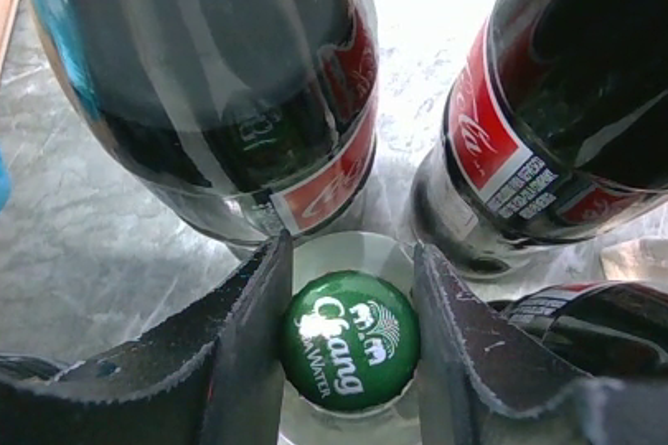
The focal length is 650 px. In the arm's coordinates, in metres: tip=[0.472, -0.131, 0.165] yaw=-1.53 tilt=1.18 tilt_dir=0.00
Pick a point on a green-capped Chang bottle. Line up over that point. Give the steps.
Green-capped Chang bottle: pixel (348, 343)
Where the gripper would land: (355, 259)
Gap right in the picture: about -0.003 m
Gap up in the picture: about -0.022 m
Picture right, in the arm's axes = (cos(yaw), sin(yaw)) = (cos(-1.53), sin(-1.53)) = (0.041, -0.999)
Picture up, in the arm's axes = (-sin(yaw), cos(yaw)) = (0.999, 0.041)
Move = gap right * picture right + gap up * picture up = -0.003 * (0.041, -0.999) + (-0.022) * (0.999, 0.041) = (-0.022, 0.002) m
New position = tip + move = (0.472, -0.131) + (-0.022, 0.002) = (0.450, -0.129) m
Length of the move = sqrt((-0.022)^2 + 0.002^2) = 0.022 m
Lined up before the move (within 0.02 m)? 0.022 >= 0.02, so no
